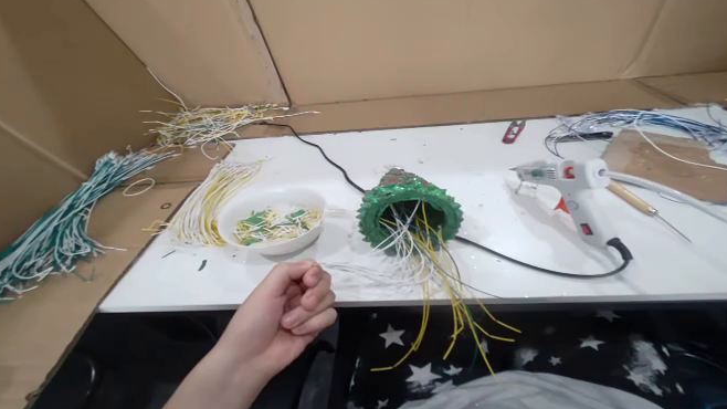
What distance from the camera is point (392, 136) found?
23.44 inches

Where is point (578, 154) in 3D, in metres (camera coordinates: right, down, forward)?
(0.306, -0.095, 0.471)

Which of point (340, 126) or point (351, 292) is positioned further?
point (340, 126)

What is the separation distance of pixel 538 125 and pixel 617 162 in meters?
0.16

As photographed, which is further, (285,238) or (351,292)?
(285,238)

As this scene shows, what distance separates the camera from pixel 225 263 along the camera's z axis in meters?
0.39

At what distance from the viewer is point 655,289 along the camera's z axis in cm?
29.6

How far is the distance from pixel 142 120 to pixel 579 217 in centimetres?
74.8

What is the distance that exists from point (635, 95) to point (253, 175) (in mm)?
697

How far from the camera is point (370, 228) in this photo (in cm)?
33.9

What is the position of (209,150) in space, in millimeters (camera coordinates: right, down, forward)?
(-269, -127, 618)

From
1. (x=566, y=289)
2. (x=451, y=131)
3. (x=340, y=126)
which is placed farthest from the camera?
(x=340, y=126)

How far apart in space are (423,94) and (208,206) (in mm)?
530

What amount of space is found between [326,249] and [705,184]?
0.44m

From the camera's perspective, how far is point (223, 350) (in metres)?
0.26

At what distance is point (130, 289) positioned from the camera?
38.6 cm

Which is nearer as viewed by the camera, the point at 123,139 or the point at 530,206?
the point at 530,206

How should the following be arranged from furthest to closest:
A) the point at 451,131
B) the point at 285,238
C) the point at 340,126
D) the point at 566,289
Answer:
the point at 340,126 > the point at 451,131 > the point at 285,238 > the point at 566,289

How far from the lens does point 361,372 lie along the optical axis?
452mm

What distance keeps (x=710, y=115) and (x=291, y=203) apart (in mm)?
634

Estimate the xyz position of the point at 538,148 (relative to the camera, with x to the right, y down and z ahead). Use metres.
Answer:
(0.260, -0.110, 0.494)

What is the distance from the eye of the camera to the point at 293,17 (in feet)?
1.95

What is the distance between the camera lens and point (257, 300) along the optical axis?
274mm
